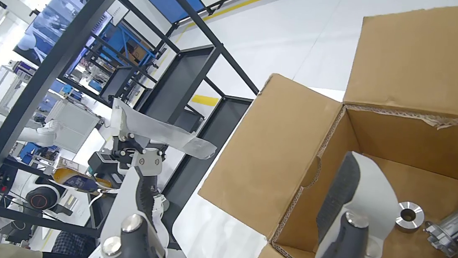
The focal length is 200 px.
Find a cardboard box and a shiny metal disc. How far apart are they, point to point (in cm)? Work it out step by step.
Cardboard box: pixel (431, 105), depth ~ 21.2 cm
Shiny metal disc: pixel (411, 217), depth ~ 29.2 cm
Gap across the image ~ 15.6 cm
Depth gap = 29.2 - 21.2 = 8.0 cm
Distance = sqrt(gap across the image**2 + depth gap**2) = sqrt(15.6**2 + 8.0**2) = 17.5 cm
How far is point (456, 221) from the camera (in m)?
0.25
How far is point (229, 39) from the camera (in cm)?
244.9
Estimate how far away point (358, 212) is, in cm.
7.5
